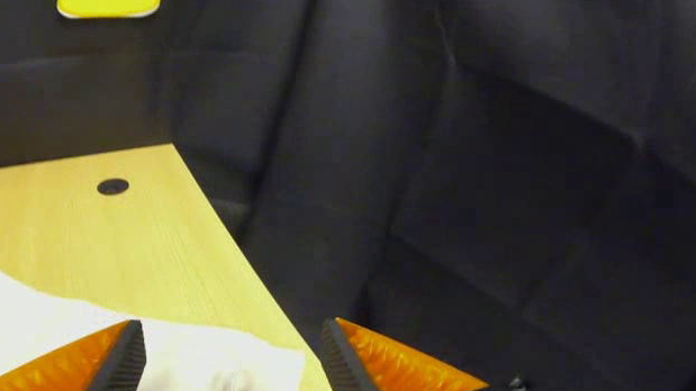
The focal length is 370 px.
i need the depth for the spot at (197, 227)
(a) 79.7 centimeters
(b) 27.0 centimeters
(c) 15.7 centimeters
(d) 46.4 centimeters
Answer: d
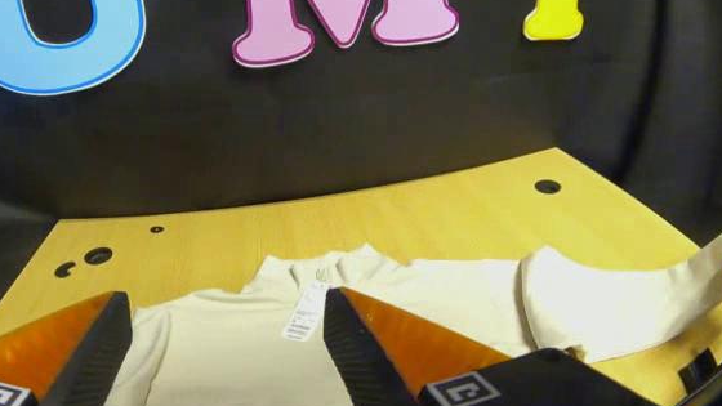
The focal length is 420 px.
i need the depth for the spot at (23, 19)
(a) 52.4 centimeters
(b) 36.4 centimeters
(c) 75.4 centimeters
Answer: b
